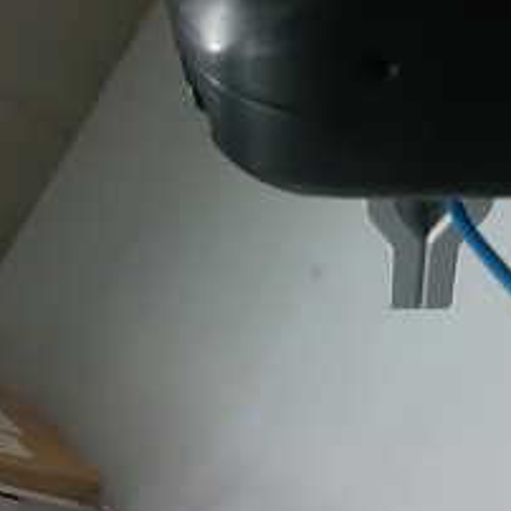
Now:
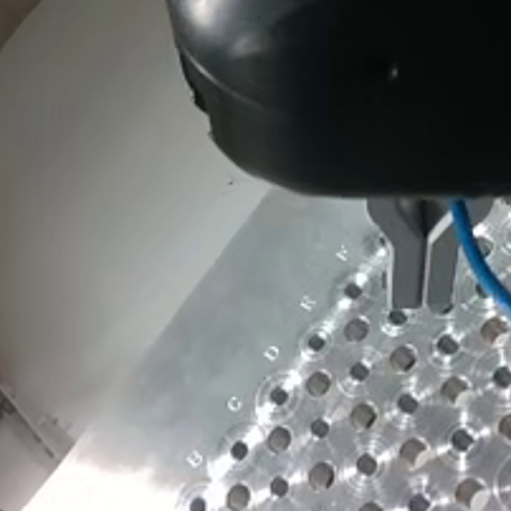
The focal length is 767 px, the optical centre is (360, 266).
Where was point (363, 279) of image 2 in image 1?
out of view
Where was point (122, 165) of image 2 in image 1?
[198, 271]
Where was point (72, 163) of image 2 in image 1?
[146, 274]
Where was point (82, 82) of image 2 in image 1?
[142, 191]
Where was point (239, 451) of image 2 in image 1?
out of view
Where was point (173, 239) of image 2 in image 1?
[264, 341]
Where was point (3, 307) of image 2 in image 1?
[101, 432]
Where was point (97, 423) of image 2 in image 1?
out of view
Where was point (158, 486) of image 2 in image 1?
out of view
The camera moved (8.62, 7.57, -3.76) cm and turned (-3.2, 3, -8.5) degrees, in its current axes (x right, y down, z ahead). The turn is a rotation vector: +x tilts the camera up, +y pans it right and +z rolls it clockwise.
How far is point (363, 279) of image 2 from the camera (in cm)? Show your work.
In image 1: out of view, so can't triangulate
Estimated depth ≈ 24.0 cm
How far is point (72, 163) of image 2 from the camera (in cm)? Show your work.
In image 1: (146, 274)
Lens distortion: small
Without the rotation = (146, 274) rotated by (3.2, -3, 8.5) degrees = (106, 196)
Shift in x = 106 - 72 = 34 px
Pixels from centre = 106 - 360 = -254 px
Depth = (focal length · move right - pixels from centre · move ahead) / shift = (767 · 8.62 - (-254) · (-3.76)) / 34 = (6611.54 - 955.04) / 34 = 5656.5 / 34 = 166.4 cm
